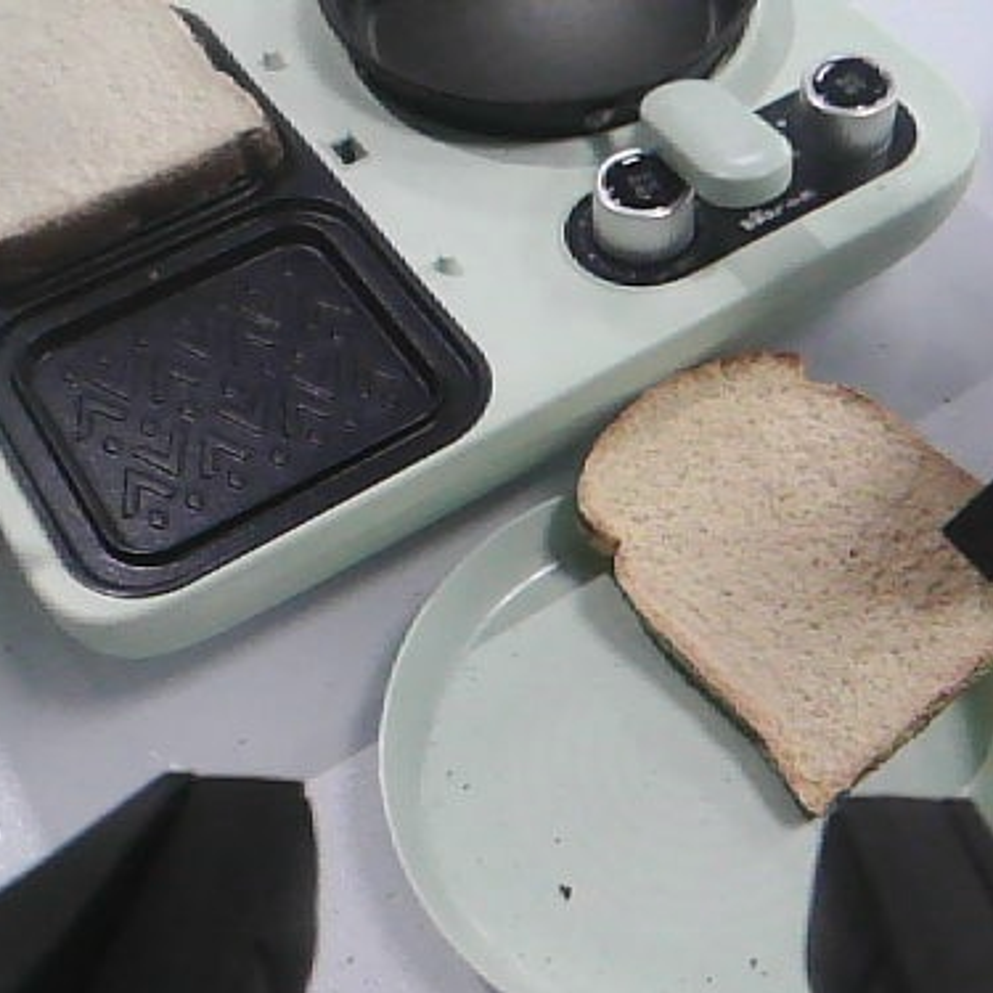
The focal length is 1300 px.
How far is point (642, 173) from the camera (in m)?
0.423
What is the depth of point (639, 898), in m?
0.373
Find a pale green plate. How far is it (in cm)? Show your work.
Location: (573, 848)
Edge pixels: (455, 944), (735, 726)
Size in pixels = sqrt((735 - 455)^2 + (944 - 726)^2) = 355 px
Real size: about 10.9 cm
Depth = focal length * real size / size in pixels = 1300 * 10.9 / 355 = 39.9 cm
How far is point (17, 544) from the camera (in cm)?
37.5
